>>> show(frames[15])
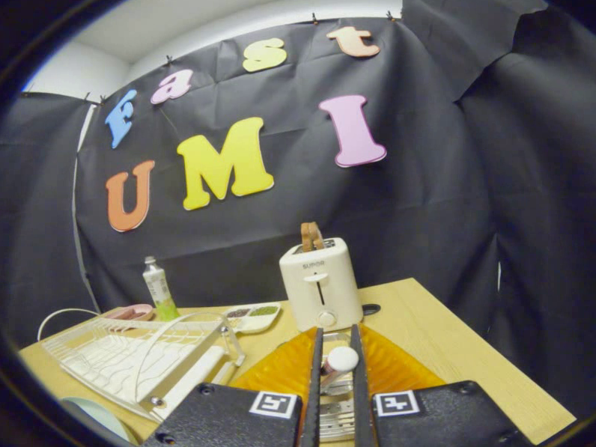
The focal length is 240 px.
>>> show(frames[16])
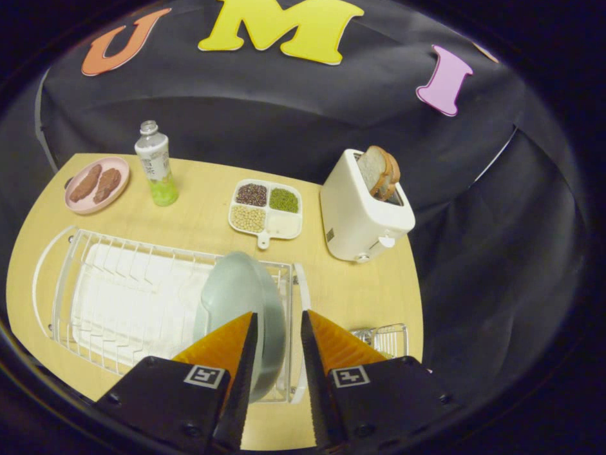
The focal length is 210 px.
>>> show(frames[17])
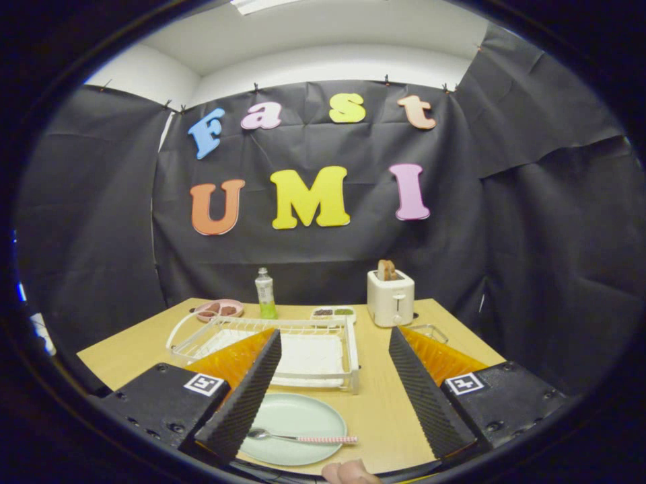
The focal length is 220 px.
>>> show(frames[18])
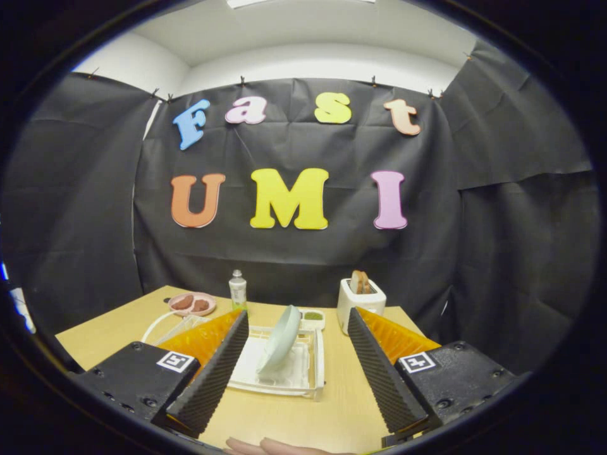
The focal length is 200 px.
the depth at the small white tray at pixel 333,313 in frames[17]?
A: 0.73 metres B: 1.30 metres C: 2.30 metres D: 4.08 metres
A
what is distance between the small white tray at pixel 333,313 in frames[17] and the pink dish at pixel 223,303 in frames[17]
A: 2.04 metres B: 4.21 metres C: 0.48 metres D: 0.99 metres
C
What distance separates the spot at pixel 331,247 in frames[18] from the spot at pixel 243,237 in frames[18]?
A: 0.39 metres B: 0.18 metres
A
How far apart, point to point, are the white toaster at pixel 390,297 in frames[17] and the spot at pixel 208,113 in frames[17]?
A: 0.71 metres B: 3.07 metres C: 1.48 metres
C
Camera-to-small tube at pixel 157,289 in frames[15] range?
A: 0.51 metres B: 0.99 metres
A
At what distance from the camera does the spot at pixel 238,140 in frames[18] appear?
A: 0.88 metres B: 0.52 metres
A
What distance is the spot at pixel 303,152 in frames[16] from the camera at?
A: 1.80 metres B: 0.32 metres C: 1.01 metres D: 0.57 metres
D
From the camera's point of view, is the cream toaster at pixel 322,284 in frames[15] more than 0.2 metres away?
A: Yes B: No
A
